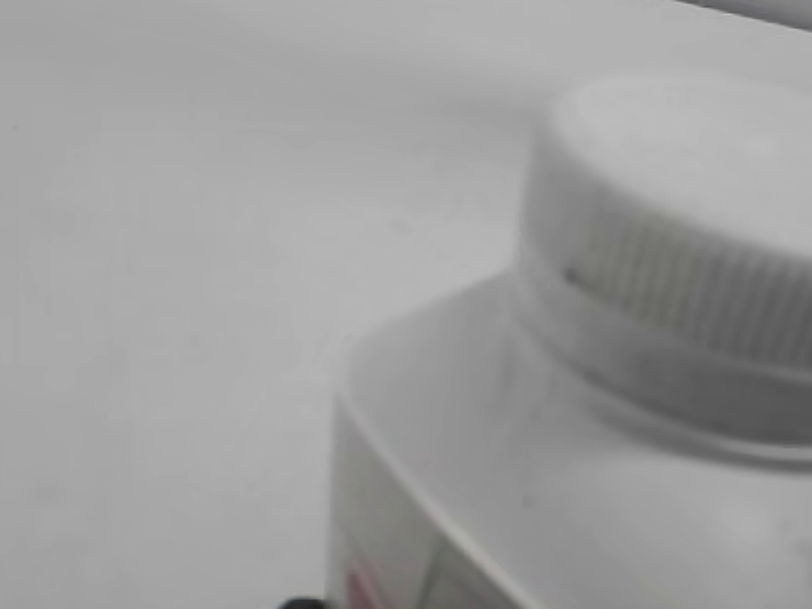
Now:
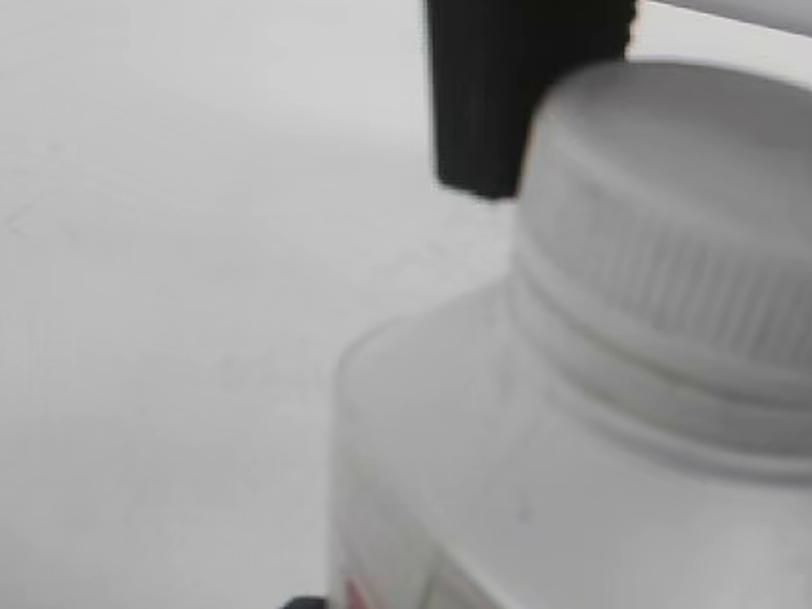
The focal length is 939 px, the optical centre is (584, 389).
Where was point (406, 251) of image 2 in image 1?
[366, 231]
